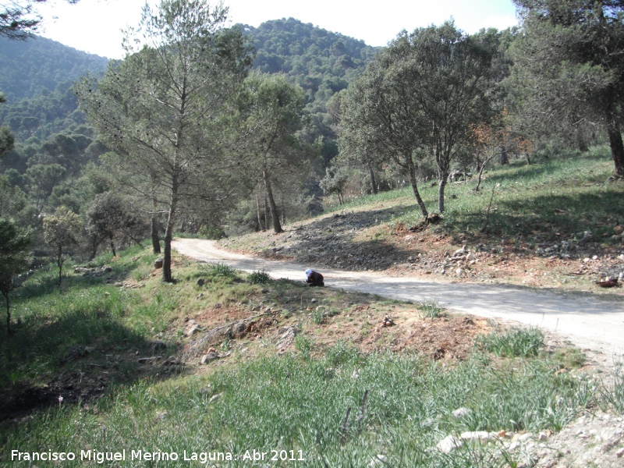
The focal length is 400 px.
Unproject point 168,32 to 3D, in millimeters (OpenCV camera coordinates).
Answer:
(-4353, -6132, 12094)

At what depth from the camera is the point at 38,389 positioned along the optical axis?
327 inches

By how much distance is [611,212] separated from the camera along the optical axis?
1295cm

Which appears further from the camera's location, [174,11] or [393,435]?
[174,11]

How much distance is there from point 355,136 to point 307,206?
33.9m

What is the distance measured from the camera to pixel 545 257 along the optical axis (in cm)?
1160

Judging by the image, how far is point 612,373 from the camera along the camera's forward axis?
162 inches

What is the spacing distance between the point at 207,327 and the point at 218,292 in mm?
1417

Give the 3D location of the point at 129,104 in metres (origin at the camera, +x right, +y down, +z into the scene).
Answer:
(-5.87, -4.14, 12.77)

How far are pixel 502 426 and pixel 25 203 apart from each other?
162ft

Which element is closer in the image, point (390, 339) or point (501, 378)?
point (501, 378)

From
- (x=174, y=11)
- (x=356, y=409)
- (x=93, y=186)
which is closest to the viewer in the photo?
(x=356, y=409)

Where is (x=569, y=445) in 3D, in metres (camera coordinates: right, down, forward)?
(1.78, 1.47, 2.75)

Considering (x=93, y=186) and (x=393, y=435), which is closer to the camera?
(x=393, y=435)

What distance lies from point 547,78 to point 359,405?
49.1ft

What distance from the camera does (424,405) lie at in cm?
402

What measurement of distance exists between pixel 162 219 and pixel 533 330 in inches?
698

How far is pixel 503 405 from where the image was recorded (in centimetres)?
354

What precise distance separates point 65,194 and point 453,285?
55554mm

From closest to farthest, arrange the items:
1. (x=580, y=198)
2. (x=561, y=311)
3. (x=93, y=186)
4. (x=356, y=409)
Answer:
(x=356, y=409) → (x=561, y=311) → (x=580, y=198) → (x=93, y=186)

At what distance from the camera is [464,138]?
1586cm

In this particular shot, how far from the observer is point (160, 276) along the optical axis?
579 inches

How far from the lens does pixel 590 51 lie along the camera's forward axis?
47.3 feet
